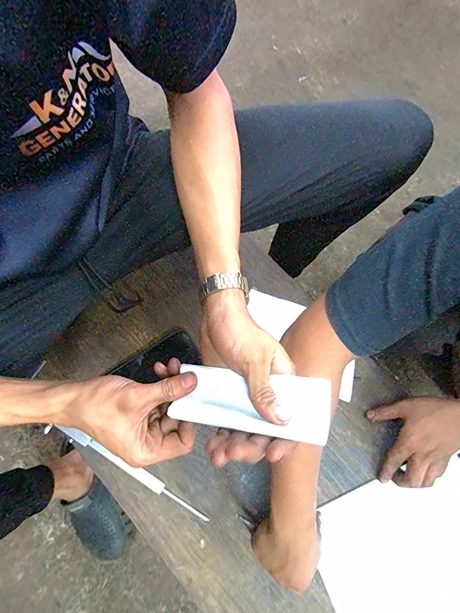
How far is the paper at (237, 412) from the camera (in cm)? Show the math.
Edge pixels: (169, 404), (329, 431)
True span: about 14.0 cm
Span in the image = sqrt((329 - 169)^2 + (431 - 404)^2) = 162 px
Focal length: about 300 px
Depth = focal length * true span / span in the image = 300 * 14.0 / 162 = 25.9 cm
